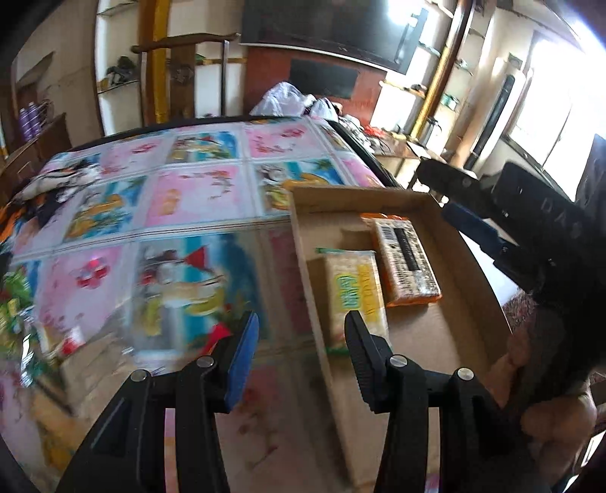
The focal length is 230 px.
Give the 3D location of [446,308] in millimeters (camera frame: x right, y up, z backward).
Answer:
(162, -60, -220)

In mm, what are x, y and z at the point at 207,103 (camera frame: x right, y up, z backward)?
(-592, 953, -1149)

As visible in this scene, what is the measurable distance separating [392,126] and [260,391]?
226.6 centimetres

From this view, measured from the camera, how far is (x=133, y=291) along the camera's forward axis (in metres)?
0.181

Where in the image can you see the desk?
(205, 197)

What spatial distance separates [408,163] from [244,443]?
1.977 meters

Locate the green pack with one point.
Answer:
[356, 292]

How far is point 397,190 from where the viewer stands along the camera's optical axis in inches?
11.07

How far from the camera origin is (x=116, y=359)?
4.63 inches

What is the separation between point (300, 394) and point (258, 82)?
62.19 inches

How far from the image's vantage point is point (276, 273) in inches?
8.99

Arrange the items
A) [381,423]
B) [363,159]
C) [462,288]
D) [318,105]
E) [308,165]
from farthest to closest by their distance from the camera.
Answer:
1. [318,105]
2. [363,159]
3. [308,165]
4. [462,288]
5. [381,423]

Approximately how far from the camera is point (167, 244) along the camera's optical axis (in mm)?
223

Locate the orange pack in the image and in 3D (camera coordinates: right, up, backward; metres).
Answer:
(405,262), at (0.106, -0.007, -0.223)

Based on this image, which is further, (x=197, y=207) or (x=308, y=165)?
(x=308, y=165)

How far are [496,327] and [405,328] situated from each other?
0.124 metres

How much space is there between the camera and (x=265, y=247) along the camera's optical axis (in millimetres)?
246

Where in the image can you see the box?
(303, 258)

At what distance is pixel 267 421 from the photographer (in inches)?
5.64

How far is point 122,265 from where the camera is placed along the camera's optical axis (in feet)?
0.637

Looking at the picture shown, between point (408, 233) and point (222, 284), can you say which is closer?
point (222, 284)
